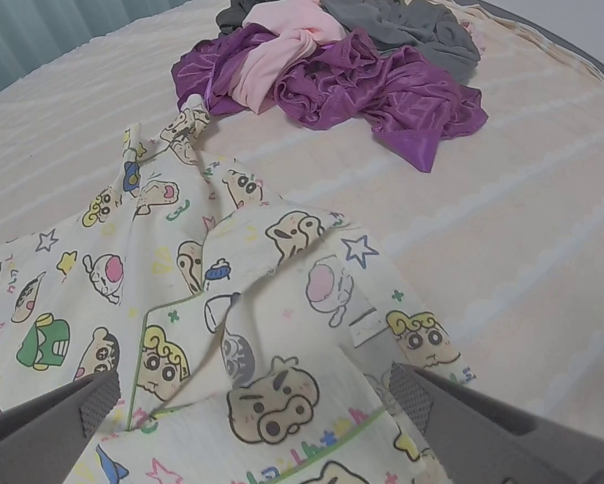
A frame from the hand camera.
Depth estimate for the surface at (22, 184), please. Use metres. 0.293
Need depth of the surface at (259, 108) from the camera. Use metres. 0.321
So how far away from us is the surface at (476, 336) in this picture in metres? 0.180
How far from the surface at (476, 336) is the surface at (22, 184) in metres? 0.556
